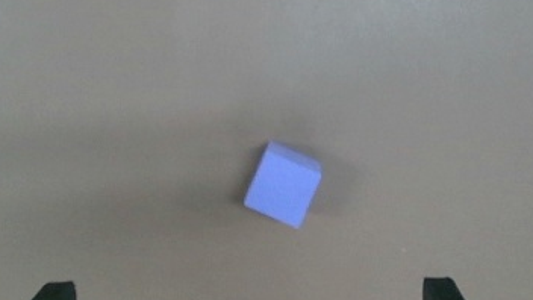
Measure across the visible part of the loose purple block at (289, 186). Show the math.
Physical size ≈ 6.5 cm
Edges: (254, 171), (314, 197)
Apparent size = sqrt((314 - 254)^2 + (197 - 171)^2) = 65 px
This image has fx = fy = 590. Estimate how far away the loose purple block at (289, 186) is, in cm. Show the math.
Depth = focal length * physical size / apparent size = 590 * 6.5 / 65 = 59.0 cm
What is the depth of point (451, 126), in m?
0.636
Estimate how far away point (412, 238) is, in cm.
64.5
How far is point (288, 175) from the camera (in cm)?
58.4
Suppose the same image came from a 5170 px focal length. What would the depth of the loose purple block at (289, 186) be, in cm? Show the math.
Depth = focal length * physical size / apparent size = 5170 * 6.5 / 65 = 517.0 cm
